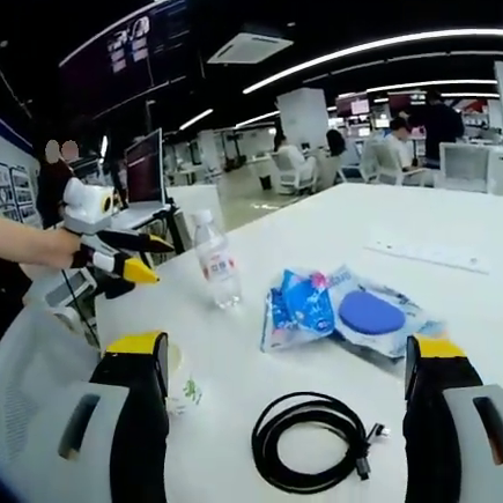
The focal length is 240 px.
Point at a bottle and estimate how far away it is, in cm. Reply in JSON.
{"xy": [220, 271], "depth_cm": 39.1}
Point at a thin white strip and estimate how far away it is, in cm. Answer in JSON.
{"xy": [209, 110], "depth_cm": 496.4}
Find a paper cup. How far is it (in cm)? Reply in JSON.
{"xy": [184, 390], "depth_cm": 20.0}
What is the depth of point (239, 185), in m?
5.385
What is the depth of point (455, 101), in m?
4.032
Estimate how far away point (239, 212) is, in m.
4.093
